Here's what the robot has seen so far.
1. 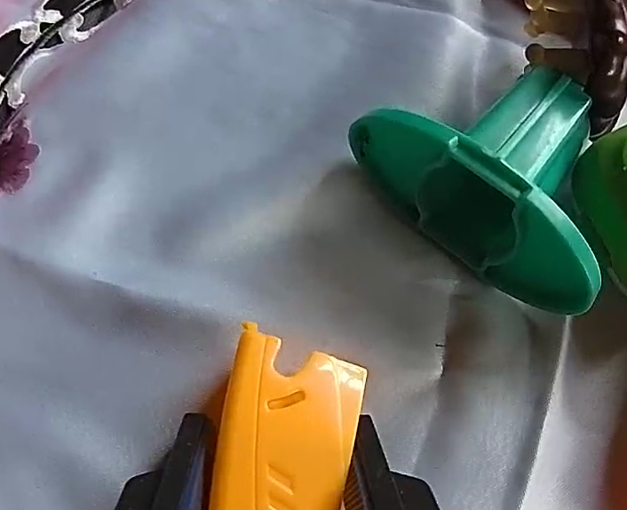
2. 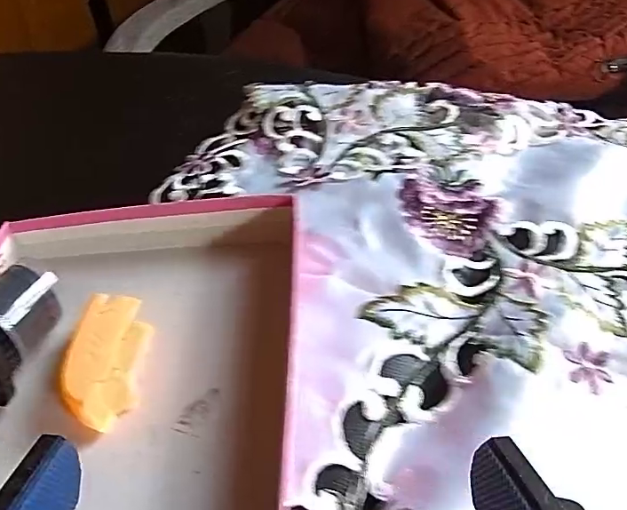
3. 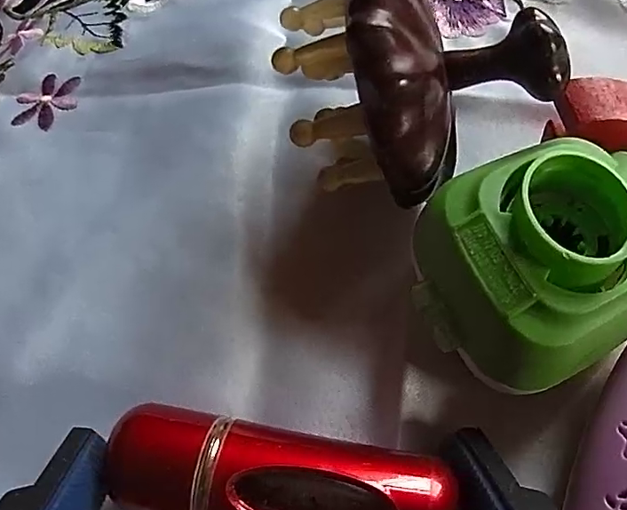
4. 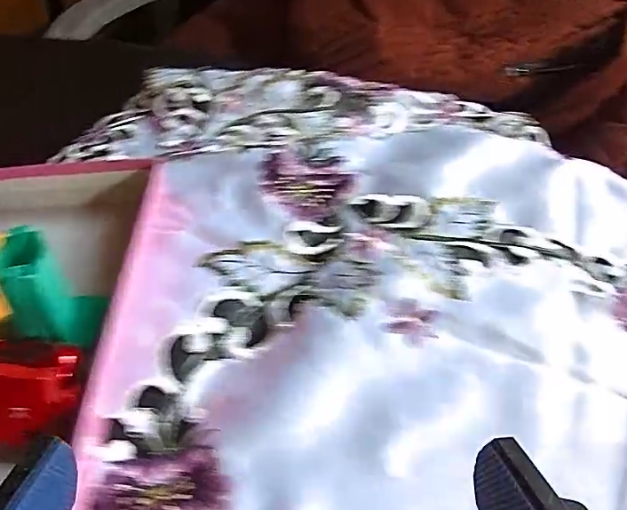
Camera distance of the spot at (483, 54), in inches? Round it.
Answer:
23 inches
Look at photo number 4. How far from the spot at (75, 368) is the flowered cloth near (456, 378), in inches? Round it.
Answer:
7 inches
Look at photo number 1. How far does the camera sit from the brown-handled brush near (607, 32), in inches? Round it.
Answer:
5 inches
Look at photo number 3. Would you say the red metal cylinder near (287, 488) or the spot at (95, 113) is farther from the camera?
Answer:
The spot at (95, 113)
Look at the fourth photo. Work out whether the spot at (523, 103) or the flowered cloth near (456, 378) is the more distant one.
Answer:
The spot at (523, 103)
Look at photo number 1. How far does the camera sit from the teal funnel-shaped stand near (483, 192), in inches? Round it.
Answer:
5 inches
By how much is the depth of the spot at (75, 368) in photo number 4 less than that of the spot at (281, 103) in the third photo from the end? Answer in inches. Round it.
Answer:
7 inches
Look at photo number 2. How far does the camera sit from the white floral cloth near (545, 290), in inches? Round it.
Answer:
10 inches
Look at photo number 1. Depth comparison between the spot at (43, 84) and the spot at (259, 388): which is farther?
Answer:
The spot at (43, 84)
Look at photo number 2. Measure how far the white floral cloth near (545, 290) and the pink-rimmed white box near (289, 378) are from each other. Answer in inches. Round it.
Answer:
6 inches
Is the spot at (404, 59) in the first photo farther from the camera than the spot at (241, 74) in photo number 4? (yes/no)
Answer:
No
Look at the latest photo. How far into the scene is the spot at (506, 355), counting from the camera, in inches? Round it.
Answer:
10 inches
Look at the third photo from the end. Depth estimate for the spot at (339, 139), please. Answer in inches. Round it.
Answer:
14 inches
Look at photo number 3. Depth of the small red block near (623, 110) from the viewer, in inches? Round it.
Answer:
5 inches
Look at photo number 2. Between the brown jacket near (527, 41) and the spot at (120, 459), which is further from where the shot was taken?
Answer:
The brown jacket near (527, 41)
